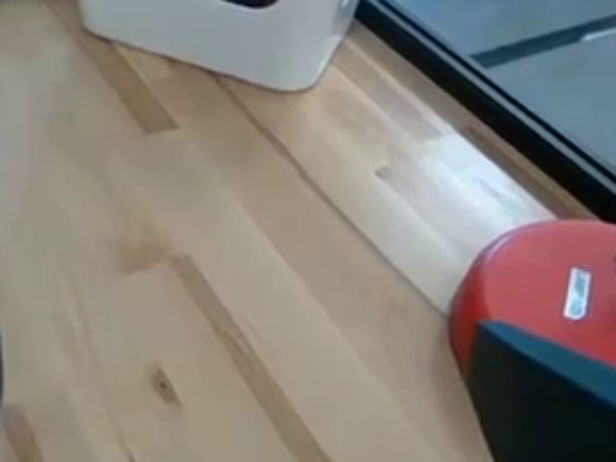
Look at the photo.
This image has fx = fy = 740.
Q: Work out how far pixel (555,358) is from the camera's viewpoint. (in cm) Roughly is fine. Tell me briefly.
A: From the lens, pixel (555,358) is about 10 centimeters away.
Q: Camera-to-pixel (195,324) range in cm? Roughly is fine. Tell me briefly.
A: The range from the camera to pixel (195,324) is 36 centimeters.
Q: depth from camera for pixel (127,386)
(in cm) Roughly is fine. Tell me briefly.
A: The depth at pixel (127,386) is 32 centimeters.
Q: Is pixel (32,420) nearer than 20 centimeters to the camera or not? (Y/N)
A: N
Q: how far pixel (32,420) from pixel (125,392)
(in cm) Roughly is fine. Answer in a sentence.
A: The direct distance between pixel (32,420) and pixel (125,392) works out to 4 centimeters.
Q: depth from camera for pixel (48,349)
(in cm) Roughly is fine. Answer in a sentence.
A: In this image, the depth of pixel (48,349) is roughly 33 centimeters.
